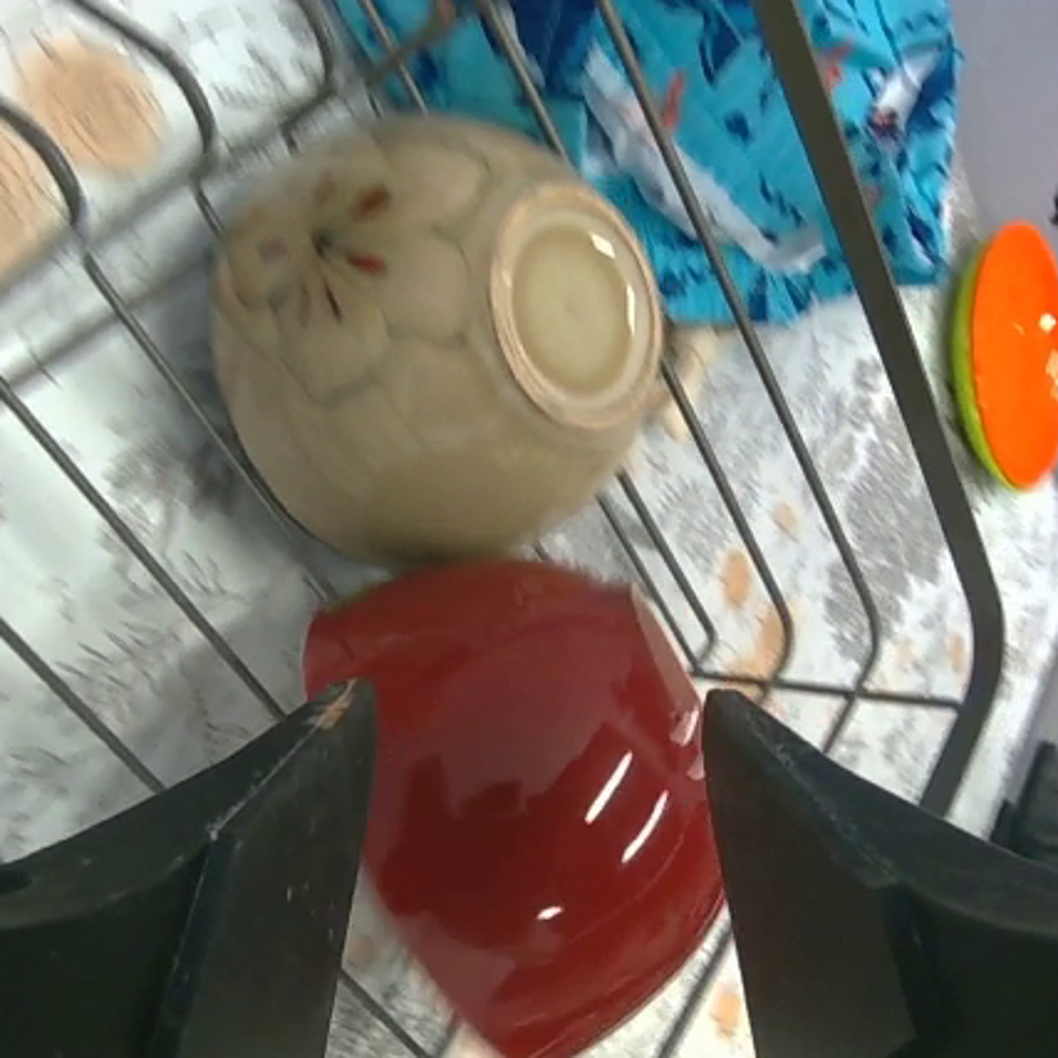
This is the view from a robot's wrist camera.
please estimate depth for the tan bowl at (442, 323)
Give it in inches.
About 7.3 inches.
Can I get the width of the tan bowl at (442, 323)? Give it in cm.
About 9.9 centimeters.
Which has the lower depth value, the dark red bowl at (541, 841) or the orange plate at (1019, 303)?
The dark red bowl.
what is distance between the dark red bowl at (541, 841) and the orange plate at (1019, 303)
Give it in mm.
About 525 millimeters.
